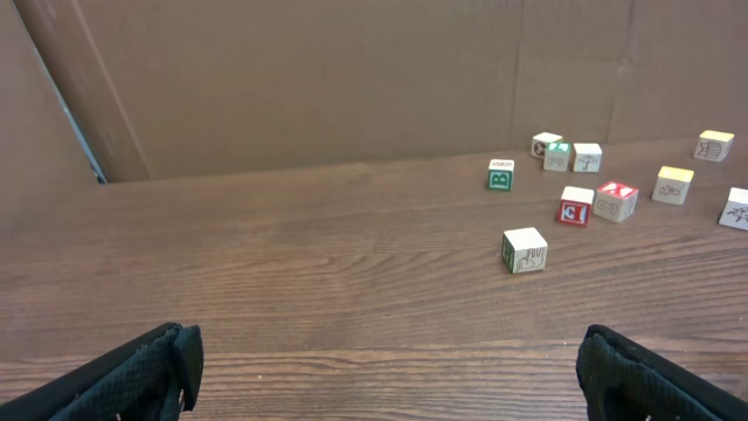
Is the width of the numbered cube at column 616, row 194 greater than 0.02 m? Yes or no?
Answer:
Yes
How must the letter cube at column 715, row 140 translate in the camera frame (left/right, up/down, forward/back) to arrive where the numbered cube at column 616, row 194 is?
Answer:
Left: 0.186 m, then down: 0.074 m, then back: 0.089 m
